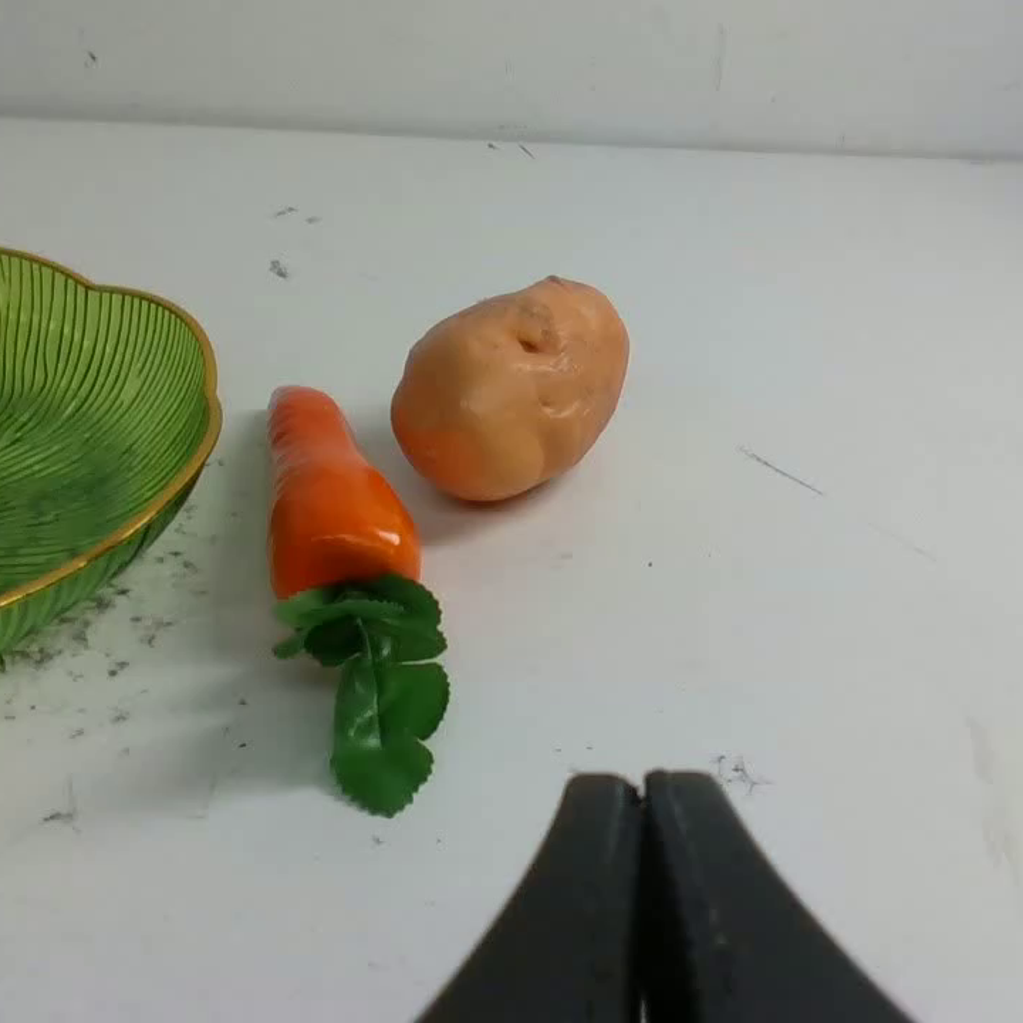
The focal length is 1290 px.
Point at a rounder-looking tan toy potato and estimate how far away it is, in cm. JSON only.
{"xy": [513, 388], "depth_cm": 38.4}
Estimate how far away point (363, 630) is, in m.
0.325
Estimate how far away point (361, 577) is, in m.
0.344
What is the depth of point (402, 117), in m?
0.738
